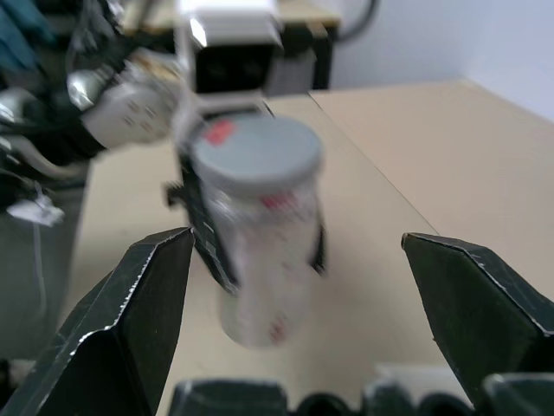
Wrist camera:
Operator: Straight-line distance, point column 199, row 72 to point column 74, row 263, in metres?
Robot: 0.266 metres
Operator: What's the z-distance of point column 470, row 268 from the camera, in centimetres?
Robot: 7.2 centimetres
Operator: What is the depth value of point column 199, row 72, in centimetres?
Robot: 16.8 centimetres
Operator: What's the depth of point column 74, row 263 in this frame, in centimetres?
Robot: 34.0 centimetres
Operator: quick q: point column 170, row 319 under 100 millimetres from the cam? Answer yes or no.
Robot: yes
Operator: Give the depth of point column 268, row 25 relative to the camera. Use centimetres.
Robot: 16.1 centimetres
